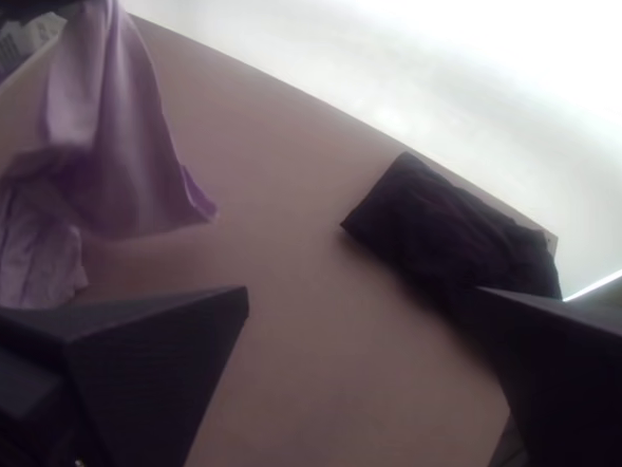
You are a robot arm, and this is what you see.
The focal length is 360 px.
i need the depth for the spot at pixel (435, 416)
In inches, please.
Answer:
16.5in
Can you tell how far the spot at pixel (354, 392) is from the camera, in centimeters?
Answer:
43.1cm
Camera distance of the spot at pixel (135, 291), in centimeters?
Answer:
45.9cm
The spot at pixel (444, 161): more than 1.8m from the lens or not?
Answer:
No
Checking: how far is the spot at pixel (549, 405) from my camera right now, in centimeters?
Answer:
6.1cm
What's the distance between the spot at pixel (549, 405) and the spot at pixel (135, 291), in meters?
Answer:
0.498m
